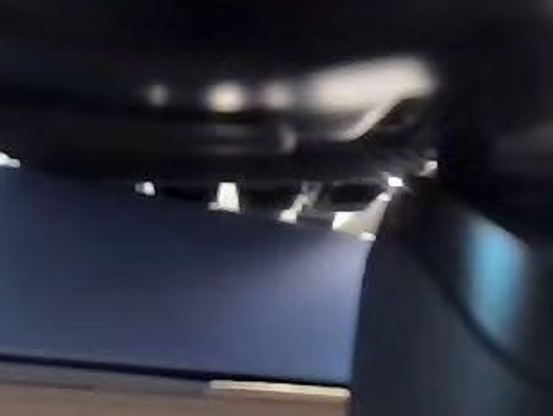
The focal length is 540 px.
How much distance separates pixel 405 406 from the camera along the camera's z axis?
0.196ft

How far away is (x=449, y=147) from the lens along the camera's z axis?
57 millimetres

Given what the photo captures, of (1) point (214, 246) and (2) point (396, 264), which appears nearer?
(2) point (396, 264)

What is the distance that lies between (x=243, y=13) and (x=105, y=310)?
4.6 centimetres

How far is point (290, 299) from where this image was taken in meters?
0.09

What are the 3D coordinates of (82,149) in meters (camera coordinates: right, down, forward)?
(-0.025, -0.007, 0.070)

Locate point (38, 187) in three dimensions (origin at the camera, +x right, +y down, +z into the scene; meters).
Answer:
(-0.035, -0.003, 0.078)

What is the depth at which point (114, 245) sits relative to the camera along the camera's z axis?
0.264ft

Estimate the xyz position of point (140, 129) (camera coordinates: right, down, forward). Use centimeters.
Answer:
(-1.6, -0.9, 6.5)

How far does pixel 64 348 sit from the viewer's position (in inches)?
2.81

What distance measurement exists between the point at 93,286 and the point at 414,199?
0.05 m

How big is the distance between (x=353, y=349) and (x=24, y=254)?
0.05m

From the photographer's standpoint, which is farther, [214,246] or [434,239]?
[214,246]

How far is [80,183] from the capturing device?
0.264ft

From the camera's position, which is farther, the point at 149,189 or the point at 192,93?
the point at 149,189

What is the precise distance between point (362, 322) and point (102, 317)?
3.7cm

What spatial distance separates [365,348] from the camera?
65mm

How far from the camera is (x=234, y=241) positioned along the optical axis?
0.296 ft

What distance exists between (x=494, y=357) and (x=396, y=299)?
0.01 metres

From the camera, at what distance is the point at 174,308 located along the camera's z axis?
0.08 meters

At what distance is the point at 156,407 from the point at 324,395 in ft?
0.09
